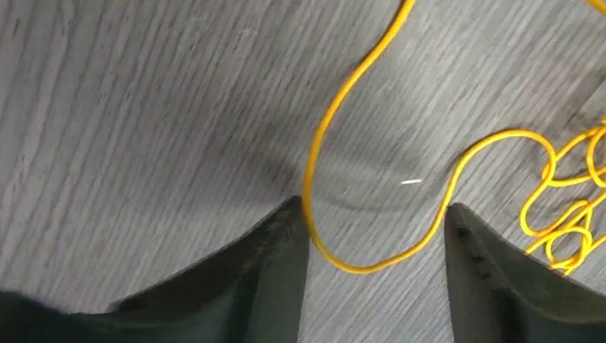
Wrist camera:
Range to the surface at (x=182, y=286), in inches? The camera is 3.4 in from the surface at (x=182, y=286).
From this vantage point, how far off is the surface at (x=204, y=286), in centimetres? Around 8.6 cm.
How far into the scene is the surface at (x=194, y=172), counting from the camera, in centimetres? Close to 14.5 cm.
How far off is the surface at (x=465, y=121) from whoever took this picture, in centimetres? Approximately 14.8 cm.
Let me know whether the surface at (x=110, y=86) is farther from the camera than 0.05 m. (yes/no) Yes.
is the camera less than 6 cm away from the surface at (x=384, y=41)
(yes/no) No.
